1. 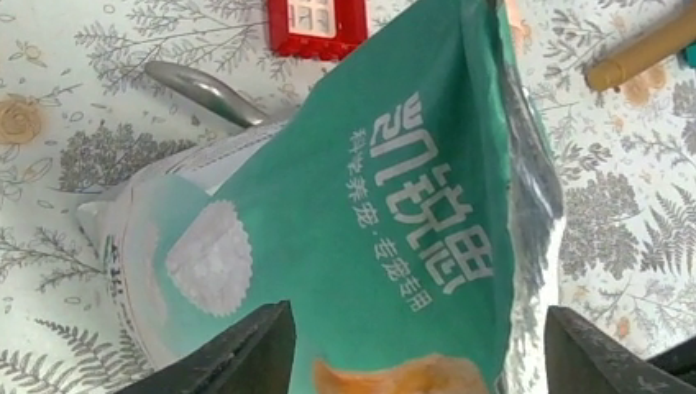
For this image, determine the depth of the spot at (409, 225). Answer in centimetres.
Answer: 19.5 cm
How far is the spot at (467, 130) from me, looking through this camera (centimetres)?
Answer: 17.8 cm
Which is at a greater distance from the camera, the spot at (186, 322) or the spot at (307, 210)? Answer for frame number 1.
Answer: The spot at (186, 322)
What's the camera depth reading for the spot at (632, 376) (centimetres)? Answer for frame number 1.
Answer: 9.7 cm
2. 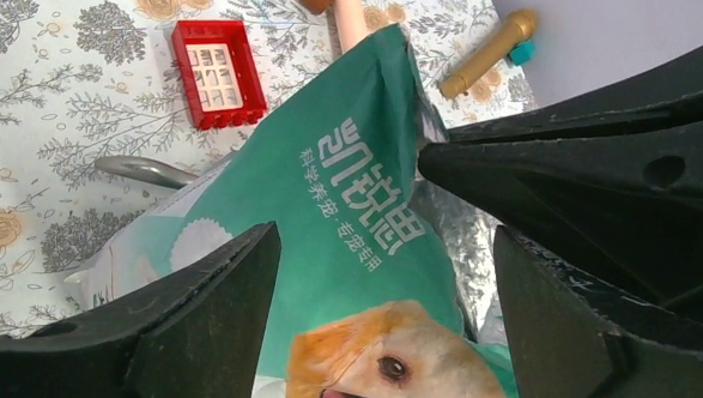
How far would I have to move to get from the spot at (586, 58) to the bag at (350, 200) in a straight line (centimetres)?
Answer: 67.5 cm
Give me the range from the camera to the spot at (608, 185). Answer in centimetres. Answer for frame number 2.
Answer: 10.9 cm
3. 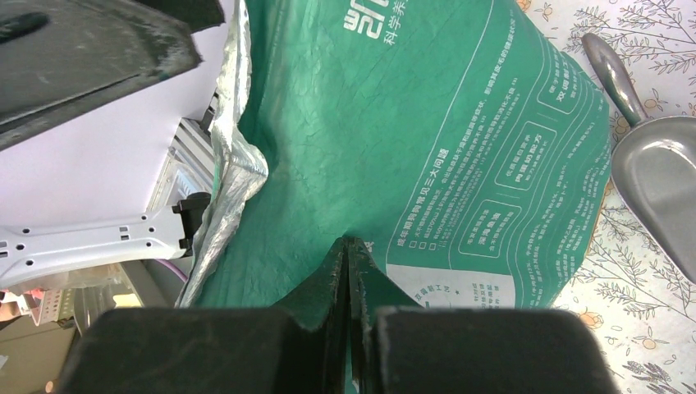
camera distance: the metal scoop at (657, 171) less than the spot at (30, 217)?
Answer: Yes
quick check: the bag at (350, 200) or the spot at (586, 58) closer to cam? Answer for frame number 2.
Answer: The bag at (350, 200)
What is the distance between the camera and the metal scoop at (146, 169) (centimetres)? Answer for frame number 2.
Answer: 42.5 cm
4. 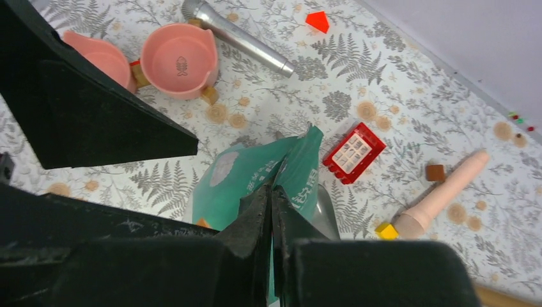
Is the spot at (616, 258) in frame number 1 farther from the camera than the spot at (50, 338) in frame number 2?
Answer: Yes
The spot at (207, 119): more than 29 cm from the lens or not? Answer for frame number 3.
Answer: Yes
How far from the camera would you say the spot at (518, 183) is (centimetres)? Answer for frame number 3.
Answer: 17.9 cm
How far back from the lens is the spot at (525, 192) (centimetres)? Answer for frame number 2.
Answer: 14.0 cm
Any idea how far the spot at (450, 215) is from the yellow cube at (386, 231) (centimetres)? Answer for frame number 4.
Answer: 14.7 cm
